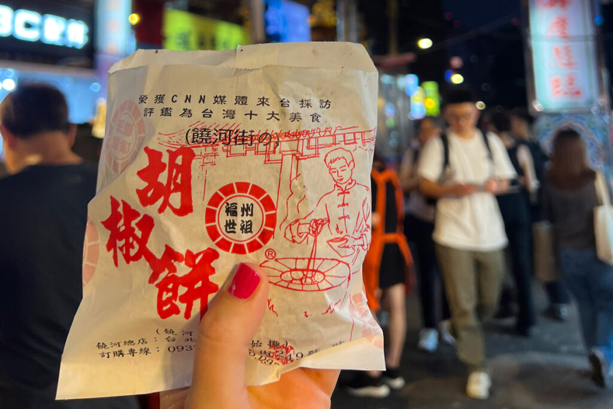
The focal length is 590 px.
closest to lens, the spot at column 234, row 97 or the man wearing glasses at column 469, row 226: The spot at column 234, row 97
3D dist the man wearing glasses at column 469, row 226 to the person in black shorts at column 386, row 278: 1.8 feet
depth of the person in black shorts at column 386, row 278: 11.0 feet
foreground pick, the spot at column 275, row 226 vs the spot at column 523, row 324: The spot at column 275, row 226
